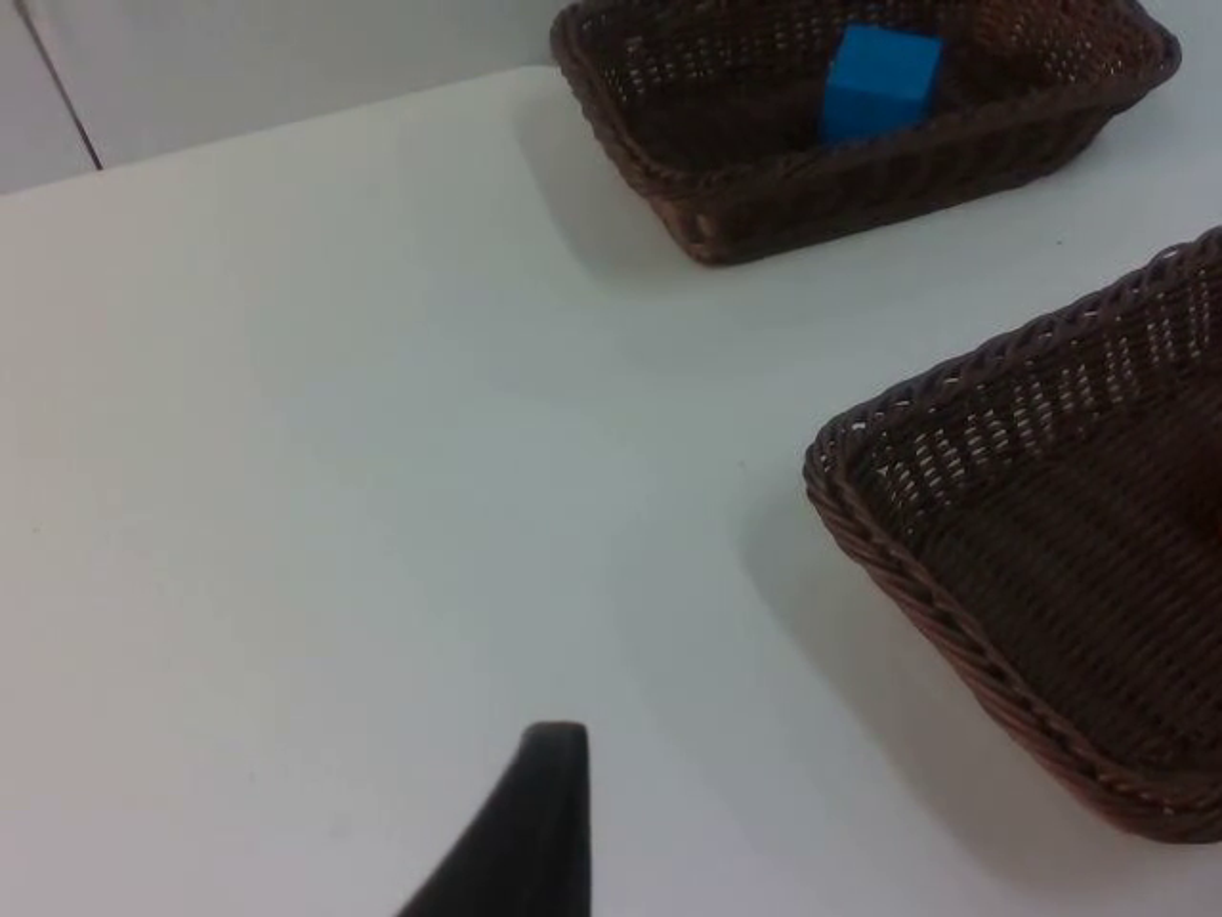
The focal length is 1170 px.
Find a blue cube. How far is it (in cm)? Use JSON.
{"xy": [884, 71], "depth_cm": 59.4}
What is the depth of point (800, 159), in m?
0.55
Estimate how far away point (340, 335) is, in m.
0.60
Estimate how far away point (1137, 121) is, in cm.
66.7
